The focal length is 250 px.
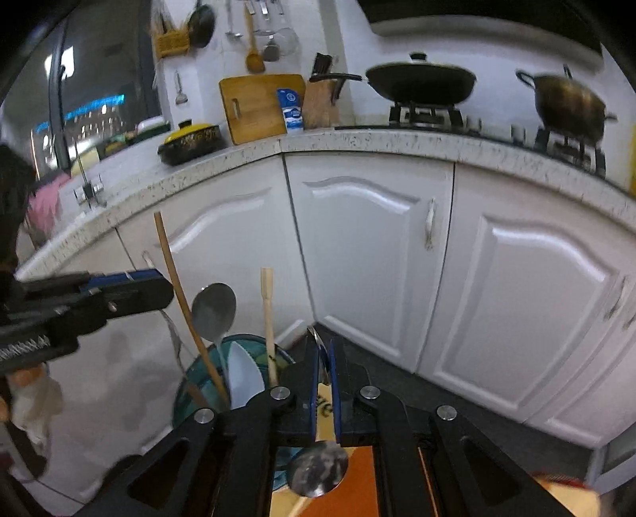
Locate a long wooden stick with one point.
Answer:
(185, 307)

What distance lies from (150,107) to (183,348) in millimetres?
1029

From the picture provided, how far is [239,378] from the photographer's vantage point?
0.547 feet

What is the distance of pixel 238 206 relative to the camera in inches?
22.40

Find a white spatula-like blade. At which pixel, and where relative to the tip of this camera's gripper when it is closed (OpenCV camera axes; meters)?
(243, 378), offset (-0.058, 0.034, 0.036)

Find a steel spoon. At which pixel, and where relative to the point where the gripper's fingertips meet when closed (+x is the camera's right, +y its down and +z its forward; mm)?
[215, 310], offset (-77, -16, 37)

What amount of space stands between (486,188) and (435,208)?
0.370 feet

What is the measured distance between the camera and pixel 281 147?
56.4 centimetres

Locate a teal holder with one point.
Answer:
(233,340)

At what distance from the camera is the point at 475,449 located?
0.047 metres

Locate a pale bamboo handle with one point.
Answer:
(268, 314)

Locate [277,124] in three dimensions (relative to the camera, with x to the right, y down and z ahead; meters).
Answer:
(-0.165, -0.615, 0.802)

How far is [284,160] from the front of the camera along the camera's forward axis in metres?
0.612

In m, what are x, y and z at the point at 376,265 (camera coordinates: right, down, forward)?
(0.143, -0.044, 0.614)

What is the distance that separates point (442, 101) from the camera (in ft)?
1.499

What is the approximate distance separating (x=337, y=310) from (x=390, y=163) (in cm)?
54.8

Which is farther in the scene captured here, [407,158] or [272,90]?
[272,90]

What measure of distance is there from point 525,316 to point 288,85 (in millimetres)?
1108

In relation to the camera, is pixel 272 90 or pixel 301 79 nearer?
pixel 272 90

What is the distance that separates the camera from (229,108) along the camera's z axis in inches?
26.05

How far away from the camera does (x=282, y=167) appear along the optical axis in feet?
2.037

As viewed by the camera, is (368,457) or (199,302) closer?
(199,302)
